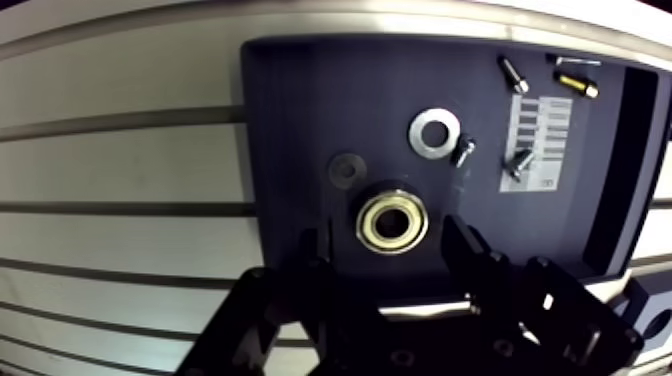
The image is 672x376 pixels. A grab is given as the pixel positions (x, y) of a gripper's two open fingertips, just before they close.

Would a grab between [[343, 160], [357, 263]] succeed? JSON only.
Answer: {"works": false, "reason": "slips"}

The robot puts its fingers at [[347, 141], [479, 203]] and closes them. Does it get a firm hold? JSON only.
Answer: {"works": false, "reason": "slips"}

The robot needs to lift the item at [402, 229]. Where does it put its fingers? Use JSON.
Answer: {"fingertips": [[377, 257], [403, 164]]}

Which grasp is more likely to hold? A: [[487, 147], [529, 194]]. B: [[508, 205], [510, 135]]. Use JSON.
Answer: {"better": "A", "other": "slips"}

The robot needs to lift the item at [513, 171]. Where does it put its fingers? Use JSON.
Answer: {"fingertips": [[501, 145], [533, 180]]}

